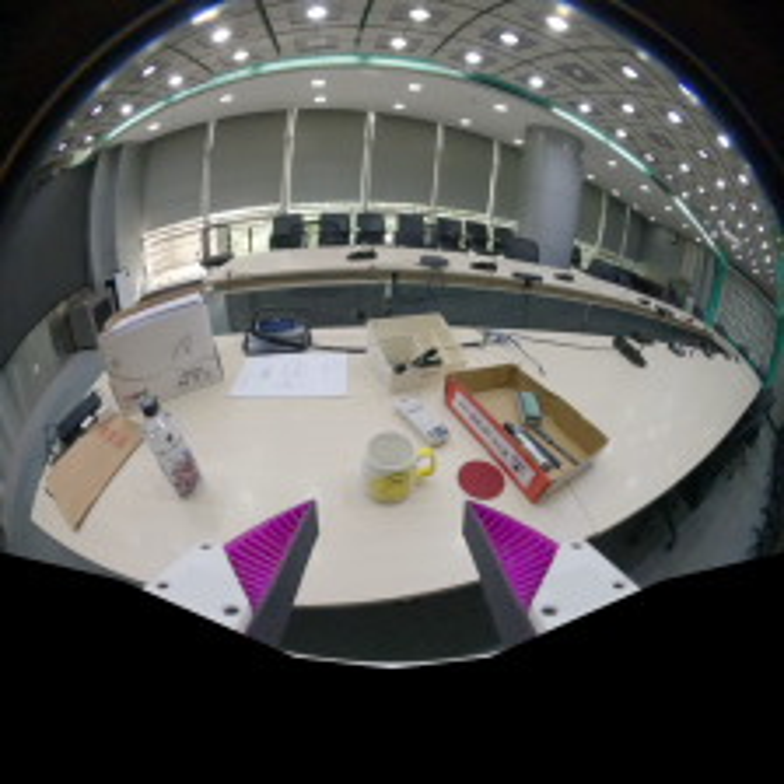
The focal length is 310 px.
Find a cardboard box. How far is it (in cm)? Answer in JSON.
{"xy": [491, 397], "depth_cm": 73.9}
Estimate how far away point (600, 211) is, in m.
5.52
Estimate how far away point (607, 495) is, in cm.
48.3
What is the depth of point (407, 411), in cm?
63.3
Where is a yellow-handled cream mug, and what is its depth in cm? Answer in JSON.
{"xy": [383, 481], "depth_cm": 44.0}
